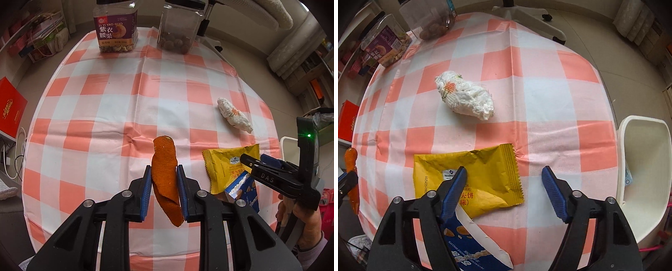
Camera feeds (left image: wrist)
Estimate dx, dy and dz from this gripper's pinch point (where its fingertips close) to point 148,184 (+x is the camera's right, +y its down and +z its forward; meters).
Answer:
(-0.012, 0.000, -0.037)

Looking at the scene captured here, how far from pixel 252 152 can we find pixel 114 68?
33.8cm

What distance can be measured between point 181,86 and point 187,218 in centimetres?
24.1

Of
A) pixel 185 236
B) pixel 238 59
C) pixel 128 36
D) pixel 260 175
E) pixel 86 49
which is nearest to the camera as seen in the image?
pixel 260 175

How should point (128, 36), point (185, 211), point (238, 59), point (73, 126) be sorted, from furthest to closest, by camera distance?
point (238, 59)
point (128, 36)
point (73, 126)
point (185, 211)

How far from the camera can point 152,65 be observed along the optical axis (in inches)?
9.92

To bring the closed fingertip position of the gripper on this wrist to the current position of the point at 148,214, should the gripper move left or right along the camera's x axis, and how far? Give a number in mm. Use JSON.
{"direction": "left", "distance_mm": 23}

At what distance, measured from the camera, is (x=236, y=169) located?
199mm

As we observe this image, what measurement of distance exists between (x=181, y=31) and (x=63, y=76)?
31.0cm

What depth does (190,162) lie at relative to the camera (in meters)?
0.202

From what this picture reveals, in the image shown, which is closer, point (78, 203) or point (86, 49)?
point (78, 203)

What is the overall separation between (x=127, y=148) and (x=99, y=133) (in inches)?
2.19

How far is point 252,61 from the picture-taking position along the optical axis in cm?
84.2

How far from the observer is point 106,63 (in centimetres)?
24.3

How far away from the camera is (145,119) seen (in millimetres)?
213

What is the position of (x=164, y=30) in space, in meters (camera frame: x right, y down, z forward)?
(0.001, -0.256, 0.229)

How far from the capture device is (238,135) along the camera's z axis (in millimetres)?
233

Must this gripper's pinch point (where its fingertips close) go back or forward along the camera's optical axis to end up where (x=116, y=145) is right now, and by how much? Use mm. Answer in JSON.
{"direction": "forward", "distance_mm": 63}

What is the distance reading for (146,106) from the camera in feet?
0.723

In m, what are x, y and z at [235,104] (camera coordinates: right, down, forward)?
(0.163, -0.077, 0.258)

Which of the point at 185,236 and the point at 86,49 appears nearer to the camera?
the point at 185,236

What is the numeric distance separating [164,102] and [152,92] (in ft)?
0.104

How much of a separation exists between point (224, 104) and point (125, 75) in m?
0.206

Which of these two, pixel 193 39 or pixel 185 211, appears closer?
pixel 185 211

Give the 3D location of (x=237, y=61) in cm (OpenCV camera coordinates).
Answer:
(58.8, -61.1, 77.3)

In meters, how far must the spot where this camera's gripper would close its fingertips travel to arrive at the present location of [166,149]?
0.030

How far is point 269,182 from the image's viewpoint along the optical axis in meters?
0.120
